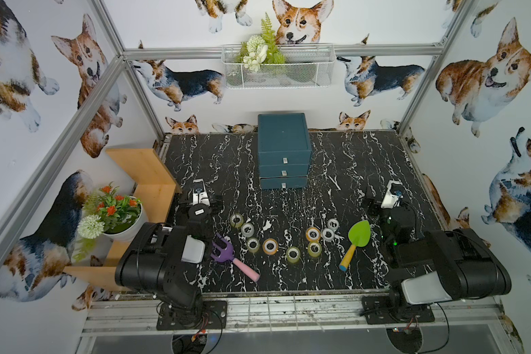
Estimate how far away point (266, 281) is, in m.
0.817
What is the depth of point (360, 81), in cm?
107.7
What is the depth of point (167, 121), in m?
1.213
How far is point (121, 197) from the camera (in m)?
0.767
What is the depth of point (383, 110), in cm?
119.7
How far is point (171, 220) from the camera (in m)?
0.946
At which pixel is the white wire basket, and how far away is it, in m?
(305, 66), 0.862 m
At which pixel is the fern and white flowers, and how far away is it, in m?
(257, 50), 0.807 m
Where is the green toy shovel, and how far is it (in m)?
(359, 234), 0.916 m
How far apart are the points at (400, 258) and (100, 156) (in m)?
0.940
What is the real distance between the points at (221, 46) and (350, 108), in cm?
62.5
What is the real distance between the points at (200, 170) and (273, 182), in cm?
33.8
